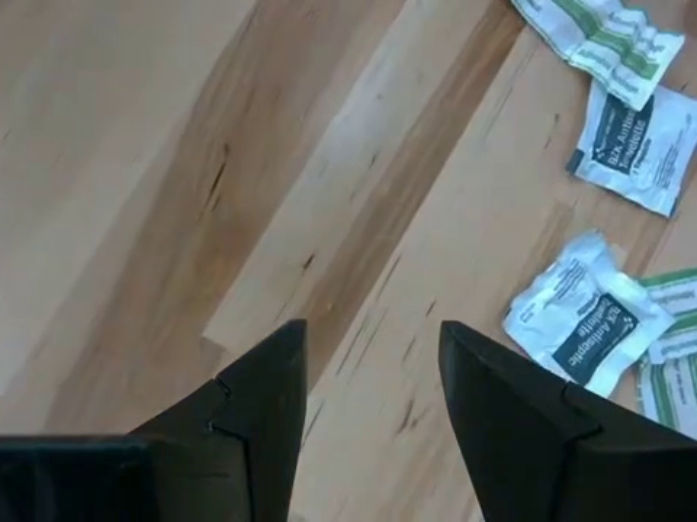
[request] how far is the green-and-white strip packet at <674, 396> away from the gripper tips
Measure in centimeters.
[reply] 16.7 cm
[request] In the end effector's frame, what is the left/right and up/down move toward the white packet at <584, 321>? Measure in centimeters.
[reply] right 9.0 cm, down 2.9 cm
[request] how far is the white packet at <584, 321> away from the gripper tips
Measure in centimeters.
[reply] 11.8 cm
